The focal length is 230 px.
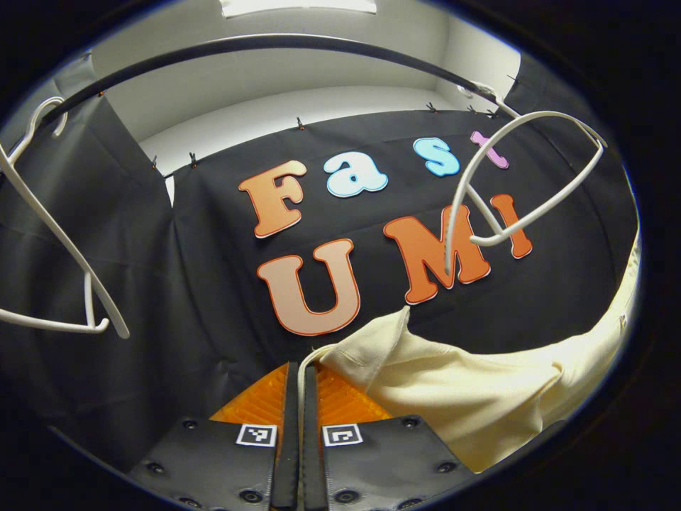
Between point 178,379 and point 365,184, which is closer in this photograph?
point 178,379

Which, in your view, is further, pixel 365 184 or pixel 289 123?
pixel 289 123

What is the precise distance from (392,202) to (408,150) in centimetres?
29.2

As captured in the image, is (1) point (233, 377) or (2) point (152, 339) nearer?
(2) point (152, 339)

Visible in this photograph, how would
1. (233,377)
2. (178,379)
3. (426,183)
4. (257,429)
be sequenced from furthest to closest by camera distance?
(426,183)
(233,377)
(178,379)
(257,429)

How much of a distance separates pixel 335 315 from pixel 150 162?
1.07 metres

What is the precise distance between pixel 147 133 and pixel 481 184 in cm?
236.3

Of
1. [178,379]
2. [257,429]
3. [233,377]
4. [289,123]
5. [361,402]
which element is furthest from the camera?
[289,123]

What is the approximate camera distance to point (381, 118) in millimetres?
880

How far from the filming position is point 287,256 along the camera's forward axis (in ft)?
2.33

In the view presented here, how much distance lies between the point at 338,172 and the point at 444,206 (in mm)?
409

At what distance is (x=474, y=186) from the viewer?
69.5 centimetres

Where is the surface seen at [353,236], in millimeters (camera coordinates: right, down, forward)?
(42, -66, 704)

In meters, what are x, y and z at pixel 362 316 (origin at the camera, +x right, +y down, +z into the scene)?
(0.066, 0.198, 0.629)

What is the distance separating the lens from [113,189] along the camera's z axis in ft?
1.29

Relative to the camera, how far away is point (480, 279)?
2.027ft

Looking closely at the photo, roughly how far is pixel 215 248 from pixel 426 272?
0.74 metres

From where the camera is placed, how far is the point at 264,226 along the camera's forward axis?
763mm

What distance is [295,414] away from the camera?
0.253 ft

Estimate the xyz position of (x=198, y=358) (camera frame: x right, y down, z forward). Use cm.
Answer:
(-43.2, 37.5, 54.1)

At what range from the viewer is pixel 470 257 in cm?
63.8

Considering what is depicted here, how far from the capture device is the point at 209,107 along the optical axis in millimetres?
1298

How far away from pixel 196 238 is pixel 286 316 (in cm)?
50.3
